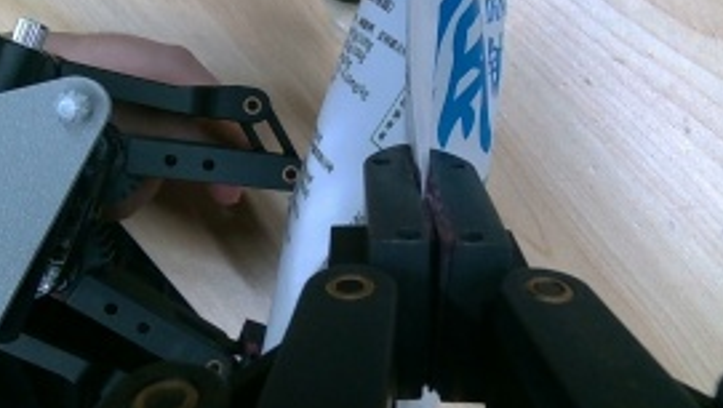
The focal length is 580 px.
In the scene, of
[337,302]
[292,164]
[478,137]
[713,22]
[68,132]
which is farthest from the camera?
[713,22]

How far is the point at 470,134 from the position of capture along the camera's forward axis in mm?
133

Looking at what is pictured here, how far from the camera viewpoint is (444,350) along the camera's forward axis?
8.4cm

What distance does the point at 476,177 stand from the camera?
0.100 meters

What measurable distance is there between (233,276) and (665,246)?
7.42 inches

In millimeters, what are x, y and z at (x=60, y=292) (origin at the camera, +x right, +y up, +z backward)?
(-79, -23, -154)

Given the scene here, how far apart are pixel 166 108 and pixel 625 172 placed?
191 mm

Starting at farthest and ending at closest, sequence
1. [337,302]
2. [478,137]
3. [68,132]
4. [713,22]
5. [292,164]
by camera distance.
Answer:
[713,22]
[292,164]
[478,137]
[68,132]
[337,302]

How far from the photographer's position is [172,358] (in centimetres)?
16.7

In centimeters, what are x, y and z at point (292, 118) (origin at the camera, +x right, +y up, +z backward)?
(-3.1, 3.8, -25.6)

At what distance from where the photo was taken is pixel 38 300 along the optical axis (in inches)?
6.09

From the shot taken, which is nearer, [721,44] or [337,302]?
[337,302]

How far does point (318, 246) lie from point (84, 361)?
0.262 ft

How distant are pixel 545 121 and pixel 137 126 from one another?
167 millimetres

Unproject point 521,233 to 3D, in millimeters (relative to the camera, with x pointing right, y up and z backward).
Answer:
(69, -12, -252)

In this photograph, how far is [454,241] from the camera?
80 mm

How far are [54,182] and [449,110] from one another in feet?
0.268

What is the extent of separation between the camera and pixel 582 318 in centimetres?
6.8

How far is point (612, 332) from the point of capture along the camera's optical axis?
0.066 metres

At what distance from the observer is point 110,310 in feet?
0.531

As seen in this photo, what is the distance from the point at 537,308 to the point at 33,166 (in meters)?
0.096

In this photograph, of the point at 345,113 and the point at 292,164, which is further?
the point at 292,164
